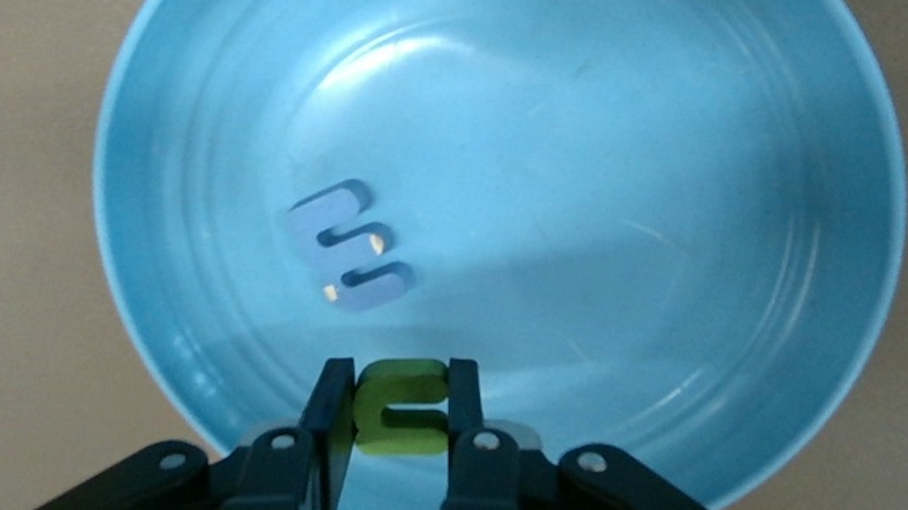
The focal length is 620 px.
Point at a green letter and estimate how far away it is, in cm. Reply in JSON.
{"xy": [401, 436], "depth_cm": 14.5}
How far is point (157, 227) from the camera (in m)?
0.174
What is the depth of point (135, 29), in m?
0.143
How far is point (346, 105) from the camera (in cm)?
16.7
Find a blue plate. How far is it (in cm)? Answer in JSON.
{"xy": [718, 38], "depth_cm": 14.6}
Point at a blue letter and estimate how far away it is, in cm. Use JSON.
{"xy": [346, 249], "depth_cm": 17.3}
